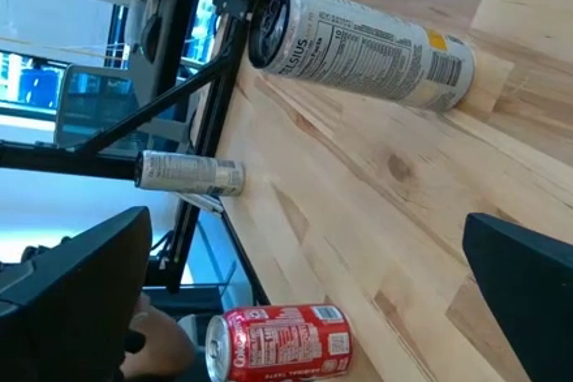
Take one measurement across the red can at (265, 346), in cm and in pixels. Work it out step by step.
Actual size ≈ 12.9 cm
Endpoints: (205, 349), (350, 344)
Apparent size = √((350 − 205)² + (349 − 344)²) = 145 px
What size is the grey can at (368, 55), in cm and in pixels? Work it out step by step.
Actual size ≈ 16.0 cm
Endpoints: (253, 17), (467, 88)
Apparent size = √((467 − 253)² + (88 − 17)²) = 225 px
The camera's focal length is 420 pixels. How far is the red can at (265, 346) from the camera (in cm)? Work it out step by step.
Depth = focal length × actual size ÷ apparent size = 420 × 12.9 ÷ 145 = 37.4 cm
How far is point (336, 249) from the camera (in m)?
0.429
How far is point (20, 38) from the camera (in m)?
2.667
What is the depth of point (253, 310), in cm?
36.5
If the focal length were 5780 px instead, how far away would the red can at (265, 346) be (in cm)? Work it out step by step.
Depth = focal length × actual size ÷ apparent size = 5780 × 12.9 ÷ 145 = 514.2 cm
